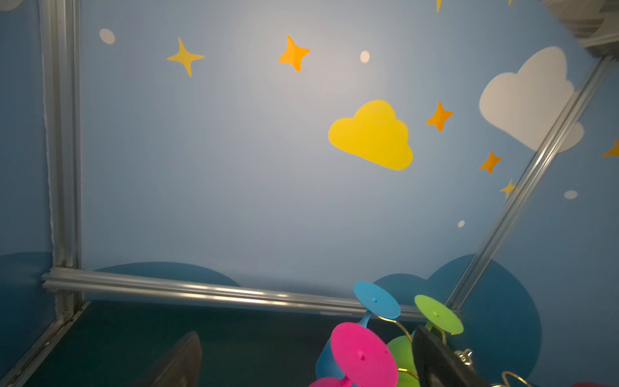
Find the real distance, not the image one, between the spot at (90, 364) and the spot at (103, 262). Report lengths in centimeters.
19.4cm
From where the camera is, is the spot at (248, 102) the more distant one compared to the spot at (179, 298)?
No
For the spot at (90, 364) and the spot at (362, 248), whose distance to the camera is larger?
The spot at (362, 248)
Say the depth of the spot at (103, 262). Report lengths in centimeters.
49.0cm
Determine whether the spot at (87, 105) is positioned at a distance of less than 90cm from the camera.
Yes
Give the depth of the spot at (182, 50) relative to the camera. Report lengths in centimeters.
38.5cm
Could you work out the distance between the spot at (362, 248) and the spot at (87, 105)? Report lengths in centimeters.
68.1cm
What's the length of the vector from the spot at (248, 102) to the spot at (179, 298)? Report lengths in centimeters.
44.4cm
